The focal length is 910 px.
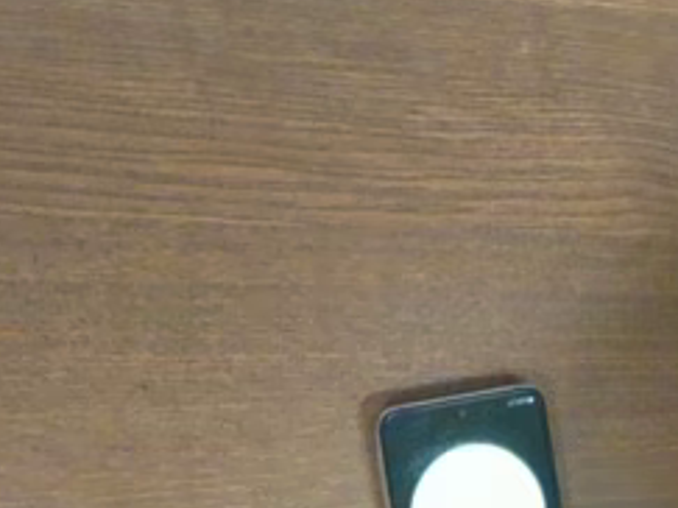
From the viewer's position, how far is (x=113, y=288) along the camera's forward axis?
357mm

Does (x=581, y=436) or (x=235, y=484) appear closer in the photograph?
(x=235, y=484)

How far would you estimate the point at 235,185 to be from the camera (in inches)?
14.64

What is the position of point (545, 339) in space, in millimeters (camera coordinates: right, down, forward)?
(89, 36, 385)

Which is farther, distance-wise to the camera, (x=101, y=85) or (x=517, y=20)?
(x=517, y=20)

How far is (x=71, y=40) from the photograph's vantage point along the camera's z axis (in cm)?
36.9

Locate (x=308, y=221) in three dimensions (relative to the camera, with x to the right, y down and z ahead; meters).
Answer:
(-0.012, -0.013, 0.375)

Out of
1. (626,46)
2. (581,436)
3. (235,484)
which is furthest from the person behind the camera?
(626,46)

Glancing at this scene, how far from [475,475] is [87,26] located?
0.240m

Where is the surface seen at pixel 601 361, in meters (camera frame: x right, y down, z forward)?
(0.115, 0.047, 0.388)

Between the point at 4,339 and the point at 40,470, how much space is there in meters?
0.050

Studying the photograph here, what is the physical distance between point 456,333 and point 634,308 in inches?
3.32

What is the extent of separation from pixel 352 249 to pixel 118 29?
13.1cm

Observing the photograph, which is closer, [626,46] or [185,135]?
[185,135]

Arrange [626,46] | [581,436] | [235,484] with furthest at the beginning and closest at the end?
[626,46] → [581,436] → [235,484]

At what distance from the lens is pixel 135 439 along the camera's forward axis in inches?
13.74

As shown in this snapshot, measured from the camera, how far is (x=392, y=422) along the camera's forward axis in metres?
0.364

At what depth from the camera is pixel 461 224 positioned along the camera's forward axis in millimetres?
387

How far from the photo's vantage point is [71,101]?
0.366 meters

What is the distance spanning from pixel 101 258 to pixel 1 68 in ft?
0.278

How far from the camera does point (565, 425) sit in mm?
381

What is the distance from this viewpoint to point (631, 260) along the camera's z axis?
1.307ft

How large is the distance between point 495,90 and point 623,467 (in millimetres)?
173
